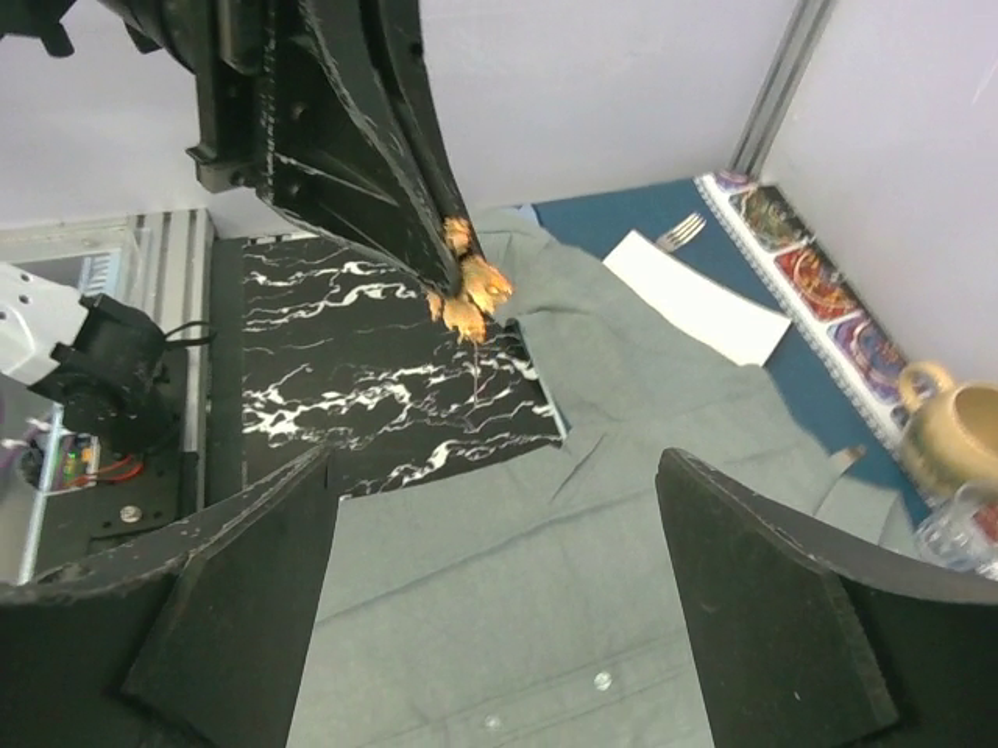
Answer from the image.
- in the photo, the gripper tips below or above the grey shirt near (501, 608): above
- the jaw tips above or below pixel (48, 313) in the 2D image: below
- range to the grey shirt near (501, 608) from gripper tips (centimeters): 37.9
